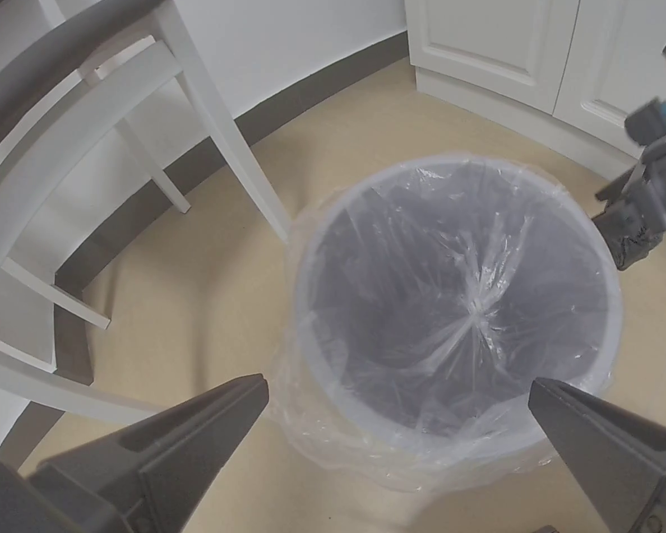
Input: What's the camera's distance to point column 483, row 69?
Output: 48.0 cm
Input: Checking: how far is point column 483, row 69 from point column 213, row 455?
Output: 71.6 cm
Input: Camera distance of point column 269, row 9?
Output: 55.1 cm
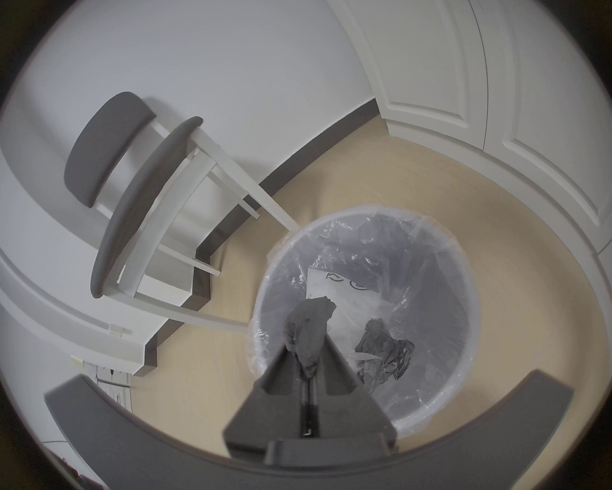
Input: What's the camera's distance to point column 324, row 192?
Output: 61.1 cm
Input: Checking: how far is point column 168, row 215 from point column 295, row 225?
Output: 29.6 cm
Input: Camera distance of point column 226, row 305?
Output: 60.1 cm
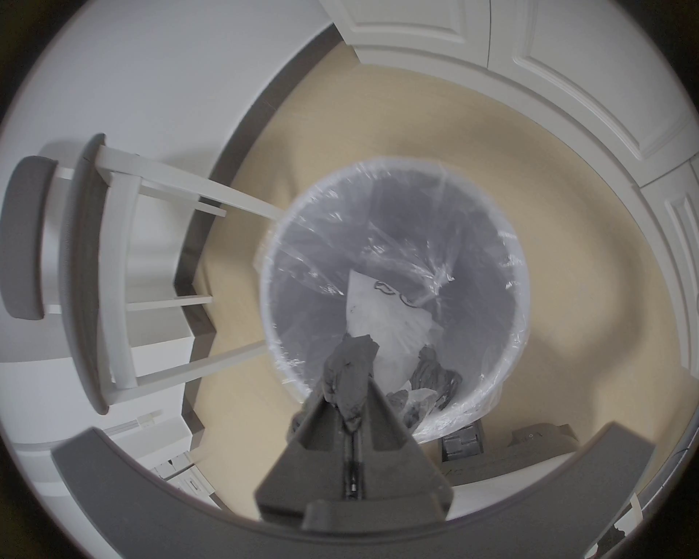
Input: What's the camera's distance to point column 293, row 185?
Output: 47.2 cm
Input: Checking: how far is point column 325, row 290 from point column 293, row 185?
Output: 39.7 cm
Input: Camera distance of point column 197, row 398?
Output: 78.4 cm
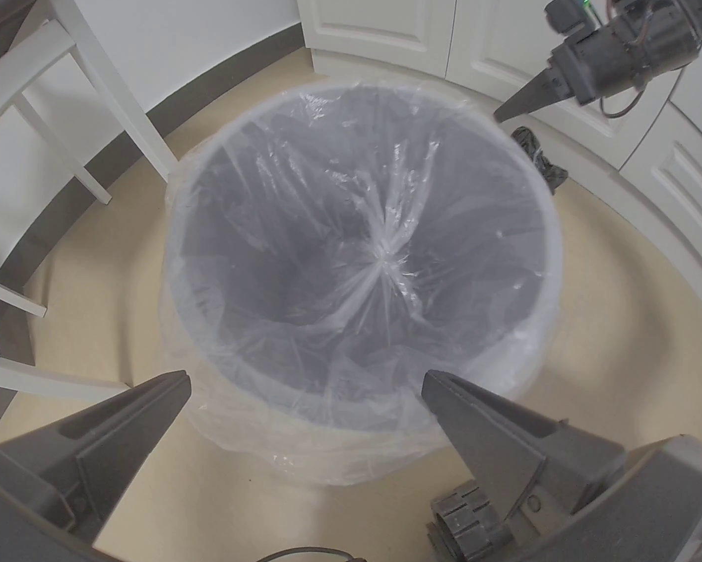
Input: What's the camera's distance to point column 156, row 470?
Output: 25.8 cm
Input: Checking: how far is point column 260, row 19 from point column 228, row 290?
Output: 93.0 cm
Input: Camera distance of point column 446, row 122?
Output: 17.1 cm
